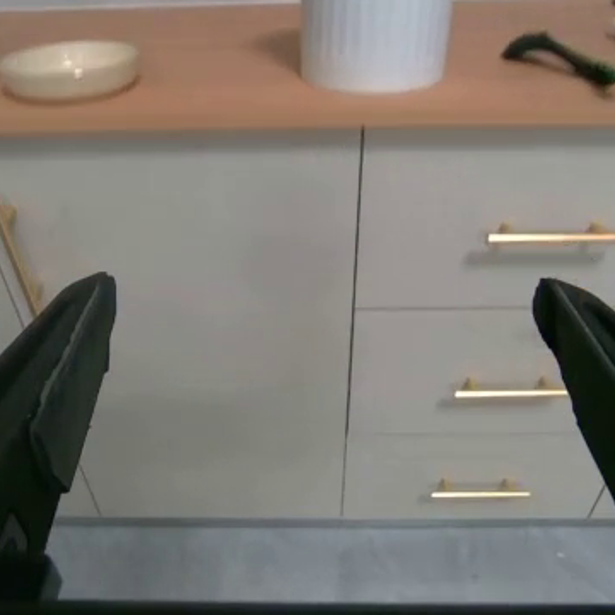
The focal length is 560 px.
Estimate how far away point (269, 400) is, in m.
0.712
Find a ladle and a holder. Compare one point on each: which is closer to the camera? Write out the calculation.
Ladle: at (564, 57), depth ~ 54.7 cm
Holder: at (376, 43), depth ~ 47.2 cm
Compare the depths: 47.2 < 54.7
Closer to the camera: holder
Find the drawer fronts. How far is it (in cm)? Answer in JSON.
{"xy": [561, 234], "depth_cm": 55.9}
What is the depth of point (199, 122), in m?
0.469
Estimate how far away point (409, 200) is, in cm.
53.7
